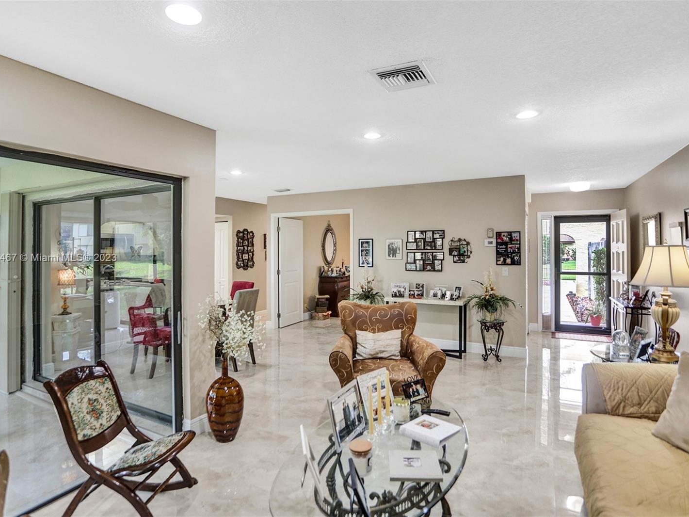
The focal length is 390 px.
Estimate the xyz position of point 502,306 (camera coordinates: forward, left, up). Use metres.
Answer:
(5.39, -2.18, -0.66)

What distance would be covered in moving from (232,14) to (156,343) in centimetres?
242

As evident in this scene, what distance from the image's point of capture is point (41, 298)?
2.43m

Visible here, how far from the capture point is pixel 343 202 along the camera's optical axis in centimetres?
662

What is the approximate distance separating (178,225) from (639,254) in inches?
235

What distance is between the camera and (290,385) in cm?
429

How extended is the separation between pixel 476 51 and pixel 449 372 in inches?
144

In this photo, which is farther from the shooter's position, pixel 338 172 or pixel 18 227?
pixel 338 172

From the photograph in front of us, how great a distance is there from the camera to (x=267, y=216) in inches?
299

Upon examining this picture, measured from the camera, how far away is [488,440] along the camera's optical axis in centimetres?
298

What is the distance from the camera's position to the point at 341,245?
9.43 metres

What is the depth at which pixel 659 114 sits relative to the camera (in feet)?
9.51

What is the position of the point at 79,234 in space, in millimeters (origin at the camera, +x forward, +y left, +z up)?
(2610, 1742, 161)

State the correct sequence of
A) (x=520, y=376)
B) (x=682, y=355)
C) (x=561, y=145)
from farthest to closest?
(x=520, y=376), (x=561, y=145), (x=682, y=355)

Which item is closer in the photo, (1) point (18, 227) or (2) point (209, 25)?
(2) point (209, 25)

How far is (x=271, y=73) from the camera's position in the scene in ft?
7.48

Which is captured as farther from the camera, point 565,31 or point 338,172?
point 338,172

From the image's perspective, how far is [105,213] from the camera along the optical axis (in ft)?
9.05

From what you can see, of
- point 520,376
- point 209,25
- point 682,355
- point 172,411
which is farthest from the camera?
point 520,376

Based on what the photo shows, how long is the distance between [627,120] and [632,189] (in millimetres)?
3535

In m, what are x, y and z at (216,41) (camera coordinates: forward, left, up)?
(1.93, 0.63, 1.06)

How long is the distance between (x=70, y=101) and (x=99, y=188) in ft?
1.89

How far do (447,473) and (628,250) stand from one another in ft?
17.9
